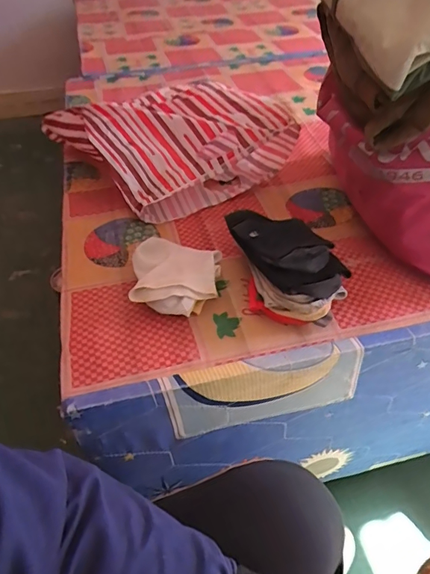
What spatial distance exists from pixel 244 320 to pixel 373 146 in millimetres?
244

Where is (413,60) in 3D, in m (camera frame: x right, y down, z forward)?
(0.181, -0.206, 0.400)

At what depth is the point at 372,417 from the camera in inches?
24.89

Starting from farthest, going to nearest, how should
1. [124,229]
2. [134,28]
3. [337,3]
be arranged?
[134,28] > [124,229] > [337,3]

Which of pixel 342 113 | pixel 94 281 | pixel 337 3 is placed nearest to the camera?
pixel 337 3

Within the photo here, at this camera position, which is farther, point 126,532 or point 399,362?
point 399,362

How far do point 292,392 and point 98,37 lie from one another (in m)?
1.084

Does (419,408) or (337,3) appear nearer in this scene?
(337,3)

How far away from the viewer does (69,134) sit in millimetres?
798

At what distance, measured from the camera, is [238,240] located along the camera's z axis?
57.4cm

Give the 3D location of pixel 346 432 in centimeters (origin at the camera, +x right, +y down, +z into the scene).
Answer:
(19.3, 21.3, 64.5)

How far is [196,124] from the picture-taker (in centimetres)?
69.1

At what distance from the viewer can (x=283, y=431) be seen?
0.591 m

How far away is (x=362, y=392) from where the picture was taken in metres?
0.574

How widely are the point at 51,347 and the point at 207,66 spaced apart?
807 millimetres

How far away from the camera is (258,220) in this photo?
0.589m

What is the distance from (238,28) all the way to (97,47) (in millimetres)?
405

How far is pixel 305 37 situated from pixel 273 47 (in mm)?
139

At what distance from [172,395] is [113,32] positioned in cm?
107.5

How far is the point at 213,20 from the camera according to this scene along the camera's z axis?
1277 millimetres

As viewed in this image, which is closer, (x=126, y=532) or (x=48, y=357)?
(x=126, y=532)

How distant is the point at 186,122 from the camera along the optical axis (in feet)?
2.316

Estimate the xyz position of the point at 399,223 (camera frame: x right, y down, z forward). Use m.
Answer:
(0.218, -0.076, 0.520)
